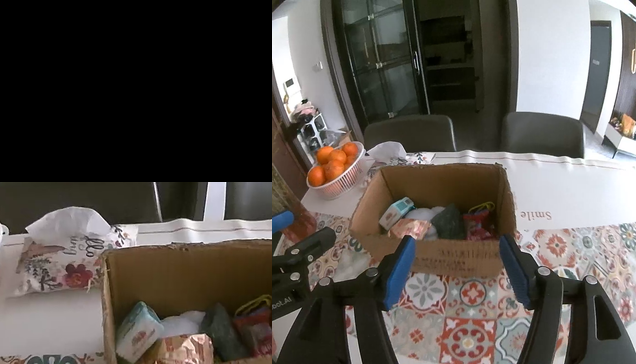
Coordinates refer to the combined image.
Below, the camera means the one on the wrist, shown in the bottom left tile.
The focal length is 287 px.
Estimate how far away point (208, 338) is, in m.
0.305
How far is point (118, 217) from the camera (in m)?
0.589
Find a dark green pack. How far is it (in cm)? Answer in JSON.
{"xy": [223, 331], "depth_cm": 31.6}
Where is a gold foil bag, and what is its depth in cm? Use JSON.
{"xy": [182, 350], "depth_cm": 27.9}
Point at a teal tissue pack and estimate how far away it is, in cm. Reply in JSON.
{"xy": [139, 334], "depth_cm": 29.3}
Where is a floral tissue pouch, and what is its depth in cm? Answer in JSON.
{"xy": [66, 259], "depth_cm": 44.0}
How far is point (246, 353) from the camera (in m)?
0.332
